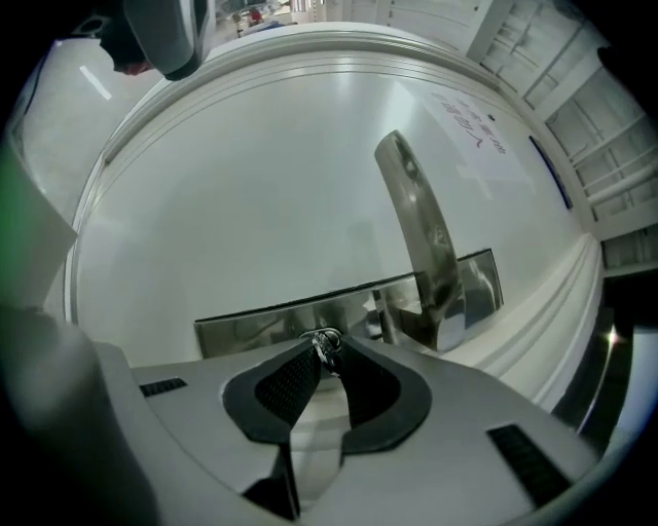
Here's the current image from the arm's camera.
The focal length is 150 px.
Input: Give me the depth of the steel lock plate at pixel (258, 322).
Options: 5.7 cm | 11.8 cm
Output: 11.8 cm
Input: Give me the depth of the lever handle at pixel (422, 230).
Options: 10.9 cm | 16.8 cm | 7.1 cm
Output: 7.1 cm
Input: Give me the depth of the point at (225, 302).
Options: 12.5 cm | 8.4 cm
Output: 12.5 cm
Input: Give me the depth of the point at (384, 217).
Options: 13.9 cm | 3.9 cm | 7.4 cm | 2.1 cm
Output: 13.9 cm
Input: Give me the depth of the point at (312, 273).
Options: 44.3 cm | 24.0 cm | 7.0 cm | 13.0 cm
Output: 13.0 cm
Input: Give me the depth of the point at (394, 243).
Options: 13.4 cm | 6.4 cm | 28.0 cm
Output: 13.4 cm
